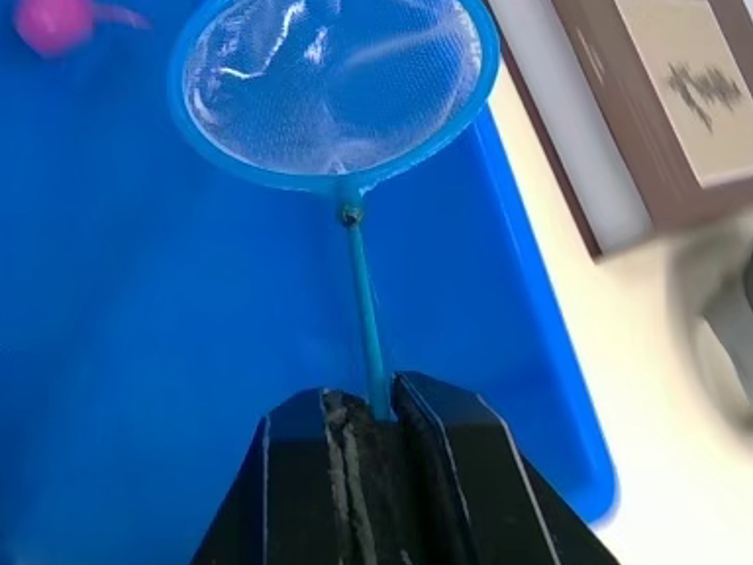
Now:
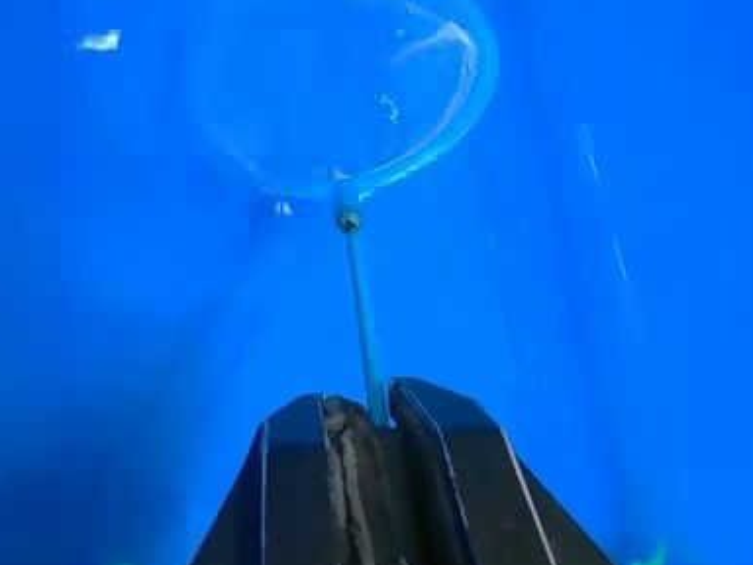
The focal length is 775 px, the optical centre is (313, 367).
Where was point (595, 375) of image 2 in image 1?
[315, 256]
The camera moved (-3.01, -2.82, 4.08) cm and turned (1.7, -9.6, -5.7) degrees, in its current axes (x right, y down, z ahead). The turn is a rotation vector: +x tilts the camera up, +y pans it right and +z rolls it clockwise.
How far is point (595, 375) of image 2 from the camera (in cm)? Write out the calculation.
Same point in image 1: (315, 256)
Lens distortion: small
Without the rotation = (315, 256) rotated by (-1.7, 9.6, 5.7) degrees = (456, 285)
Shift in x = 456 - 595 = -139 px
Pixels from centre = 456 - 313 = 143 px
Depth = (focal length · move right - pixels from centre · move ahead) / shift = (775 · (-3.01) - 143 · 4.08) / (-139) = (-2332.75 - 583.44) / (-139) = -2916.19 / (-139) = 21.0 cm
